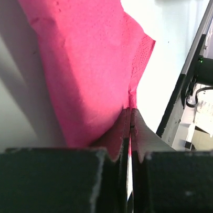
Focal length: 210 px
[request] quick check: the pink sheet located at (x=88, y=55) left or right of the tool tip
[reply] Left
